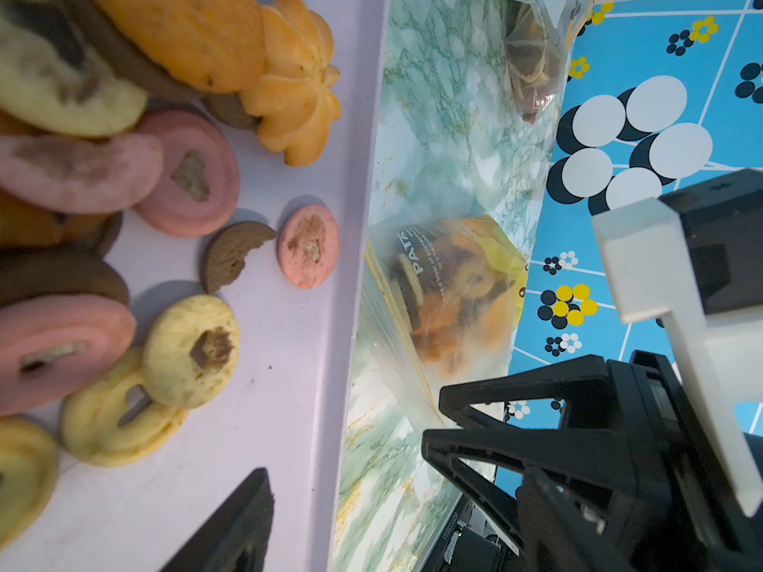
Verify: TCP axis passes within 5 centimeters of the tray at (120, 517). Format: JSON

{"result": false}

